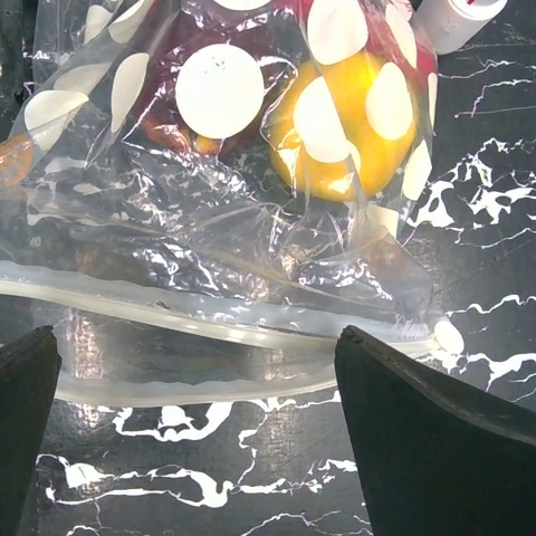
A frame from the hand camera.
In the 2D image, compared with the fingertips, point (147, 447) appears lower.
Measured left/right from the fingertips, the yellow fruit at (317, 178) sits 4 cm right.
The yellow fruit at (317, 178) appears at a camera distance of 17 cm.
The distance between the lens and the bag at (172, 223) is 15 cm.
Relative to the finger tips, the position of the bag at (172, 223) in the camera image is higher.
